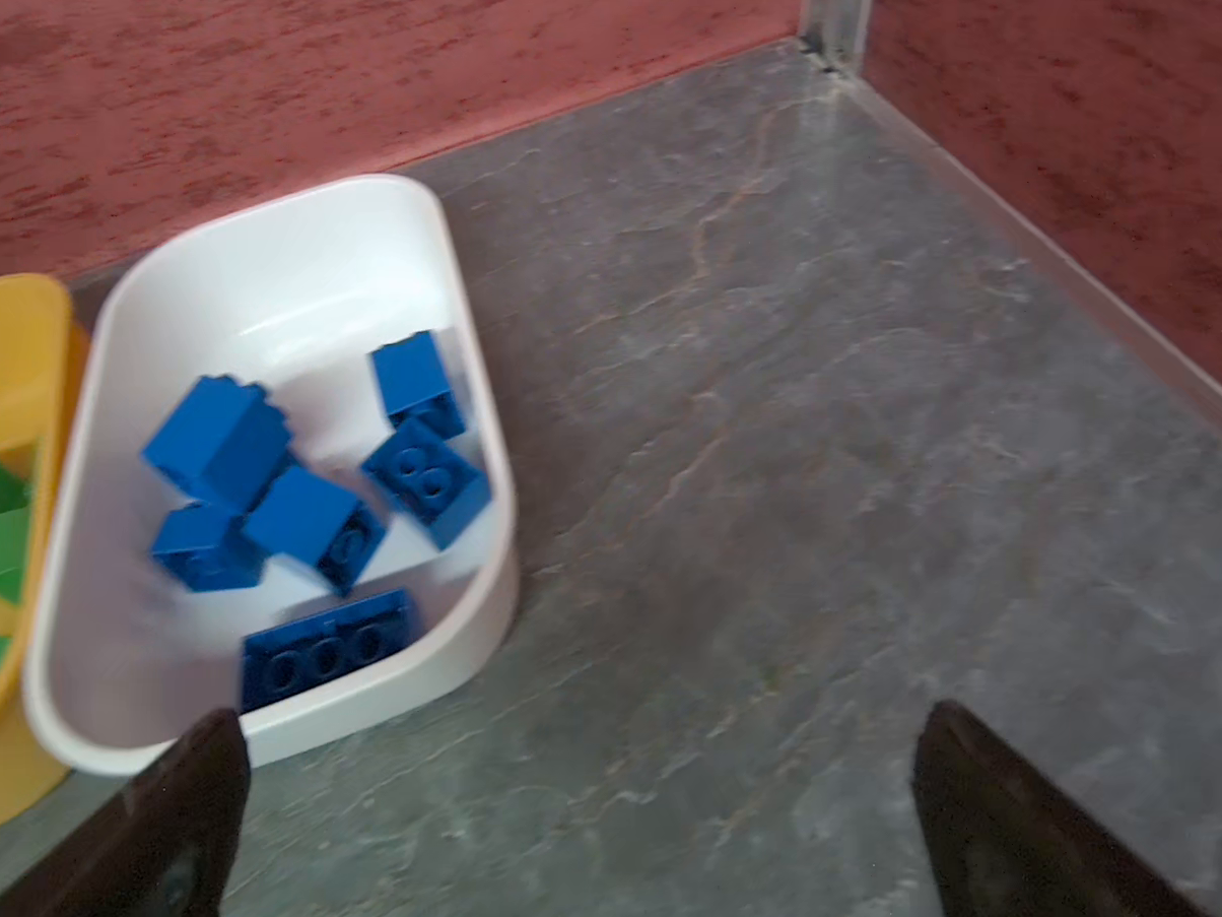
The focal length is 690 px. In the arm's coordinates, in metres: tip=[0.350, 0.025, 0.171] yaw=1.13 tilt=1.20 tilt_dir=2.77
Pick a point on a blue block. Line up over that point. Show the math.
Blue block: pixel (323, 646)
Going straight down, the gripper lands at: (662, 890)
Offset right in the image: about -0.115 m
Offset up in the image: about 0.070 m
Image right, in the arm's axes = (cos(yaw), sin(yaw)) = (cos(1.13), sin(1.13)) = (0.427, 0.904)
Image up, in the arm's axes = (-sin(yaw), cos(yaw)) = (-0.904, 0.427)
Move = offset right * image right + offset up * image up = -0.115 * (0.427, 0.904) + 0.070 * (-0.904, 0.427) = (-0.112, -0.074) m
Target = tip + move = (0.350, 0.025) + (-0.112, -0.074) = (0.238, -0.049) m
Distance to move = sqrt((-0.112)^2 + (-0.074)^2) = 0.134 m
Lined up before moving (within 0.02 m)? 0.134 >= 0.02, so no
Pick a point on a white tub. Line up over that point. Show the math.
White tub: pixel (269, 299)
Going straight down, the gripper lands at: (662, 890)
Offset right in the image: about -0.188 m
Offset up in the image: about 0.252 m
Image right, in the arm's axes = (cos(yaw), sin(yaw)) = (cos(1.13), sin(1.13)) = (0.427, 0.904)
Image up, in the arm's axes = (-sin(yaw), cos(yaw)) = (-0.904, 0.427)
Move = offset right * image right + offset up * image up = -0.188 * (0.427, 0.904) + 0.252 * (-0.904, 0.427) = (-0.308, -0.062) m
Target = tip + move = (0.350, 0.025) + (-0.308, -0.062) = (0.042, -0.037) m
Distance to move = sqrt((-0.308)^2 + (-0.062)^2) = 0.314 m
Lined up before moving (within 0.02 m)? 0.314 >= 0.02, so no
